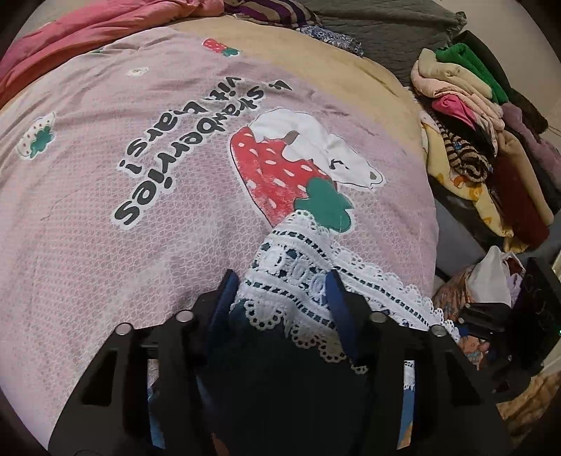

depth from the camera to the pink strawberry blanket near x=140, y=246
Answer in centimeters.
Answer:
roughly 10.5 cm
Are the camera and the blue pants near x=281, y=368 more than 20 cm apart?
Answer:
no
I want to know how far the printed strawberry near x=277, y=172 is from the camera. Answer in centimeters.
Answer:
roughly 15.3 cm
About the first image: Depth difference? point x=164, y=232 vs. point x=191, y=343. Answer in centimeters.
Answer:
roughly 5.0 cm
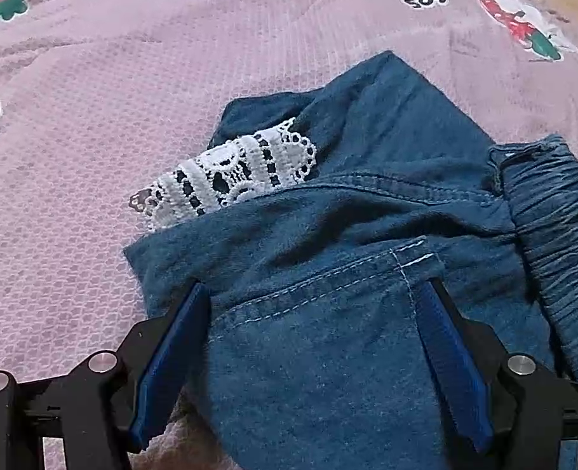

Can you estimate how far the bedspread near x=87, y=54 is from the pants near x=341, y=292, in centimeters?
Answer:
roughly 21.0 cm
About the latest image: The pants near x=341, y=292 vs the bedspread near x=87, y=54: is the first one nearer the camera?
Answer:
yes
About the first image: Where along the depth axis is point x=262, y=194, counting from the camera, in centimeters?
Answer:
roughly 14.0 cm
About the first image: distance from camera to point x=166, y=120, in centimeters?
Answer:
roughly 15.0 cm
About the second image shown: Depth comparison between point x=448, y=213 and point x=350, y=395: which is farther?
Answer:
point x=448, y=213
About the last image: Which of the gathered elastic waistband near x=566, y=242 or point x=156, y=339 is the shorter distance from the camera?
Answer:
point x=156, y=339
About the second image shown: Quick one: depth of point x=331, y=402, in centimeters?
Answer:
roughly 10.1 cm
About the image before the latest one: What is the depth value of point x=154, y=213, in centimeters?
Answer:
roughly 11.6 cm
